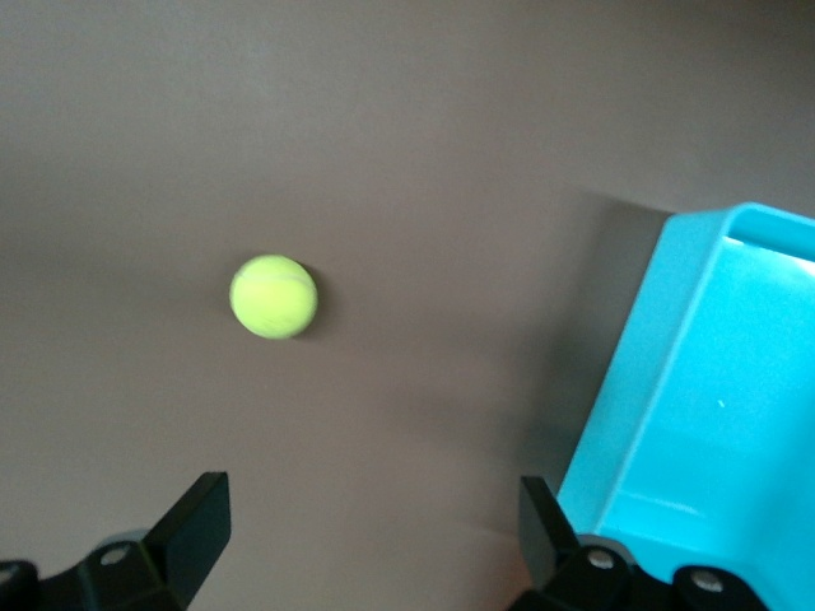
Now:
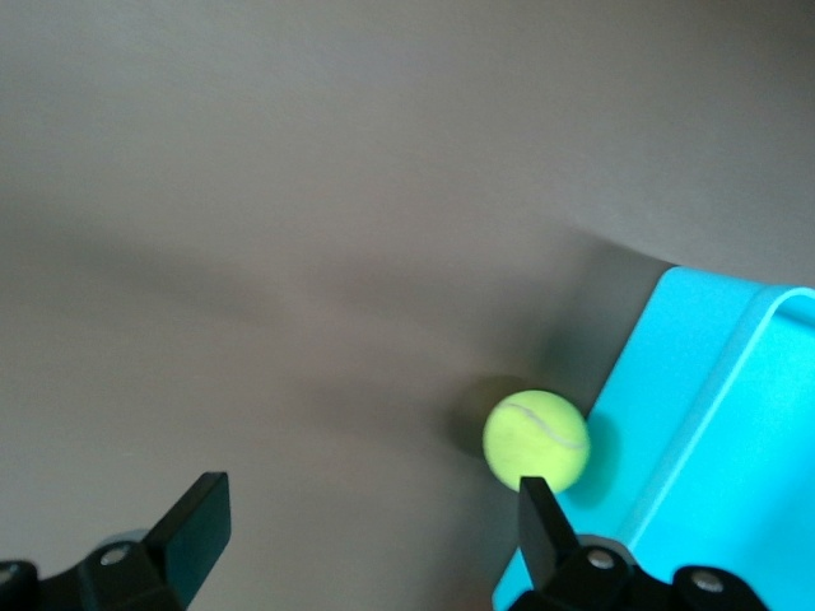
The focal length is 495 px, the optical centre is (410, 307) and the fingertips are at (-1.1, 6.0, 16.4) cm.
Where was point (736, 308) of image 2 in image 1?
[705, 242]
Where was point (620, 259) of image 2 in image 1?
[628, 214]
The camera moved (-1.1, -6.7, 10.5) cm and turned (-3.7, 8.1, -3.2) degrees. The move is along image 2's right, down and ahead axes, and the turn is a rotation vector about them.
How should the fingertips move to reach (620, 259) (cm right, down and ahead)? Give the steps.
In image 1: (628, 214)
Lens distortion: small
Corrected for the turn = (628, 214) rotated by (3.7, -8.1, 3.2) degrees = (557, 196)
Disparity in x = 557 - 620 = -63 px
Pixels from centre = 557 - 410 = 147 px
Depth = (focal length * move right - pixels from centre * move ahead) / disparity = (495 * (-1.1) - 147 * 10.5) / (-63) = (-544.5 - 1543.5) / (-63) = -2088 / (-63) = 33.1 cm
Right of the camera = (x - centre x) * depth / focal length = (620 - 410) * 33.1 / 495 = 14.0 cm
Down from the camera = (y - centre y) * depth / focal length = (259 - 307) * 33.1 / 495 = -3.2 cm
From the fingertips = (right, down, depth) - fingertips = (14.0, -3.2, 33.1) - (-1.1, 6.0, 16.4) = (15.1, -9.2, 16.7) cm
Between the fingers? no
